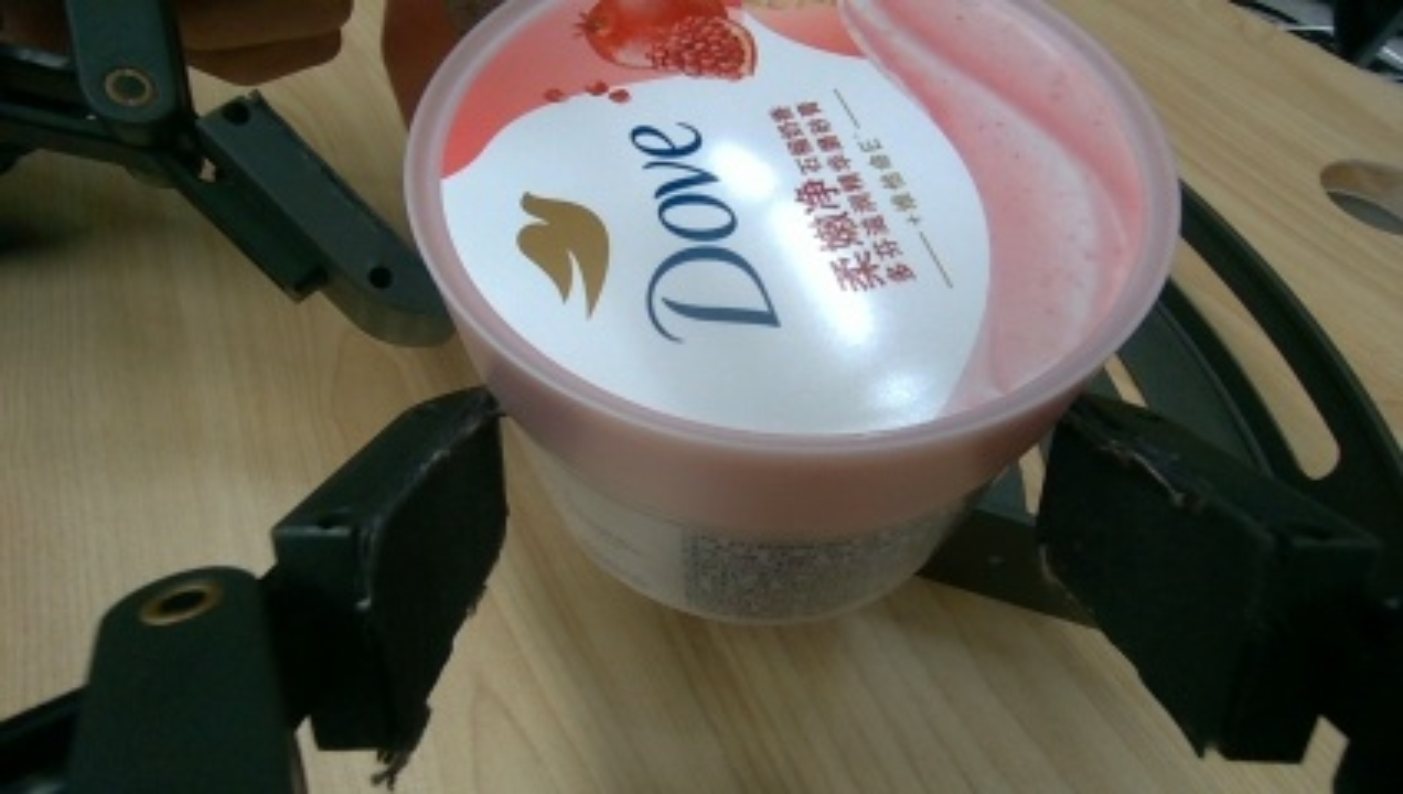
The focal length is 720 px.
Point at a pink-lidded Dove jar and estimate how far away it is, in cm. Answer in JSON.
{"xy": [795, 220], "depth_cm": 7.6}
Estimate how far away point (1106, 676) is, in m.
0.179
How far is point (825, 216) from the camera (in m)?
0.076
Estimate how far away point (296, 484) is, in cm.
20.3
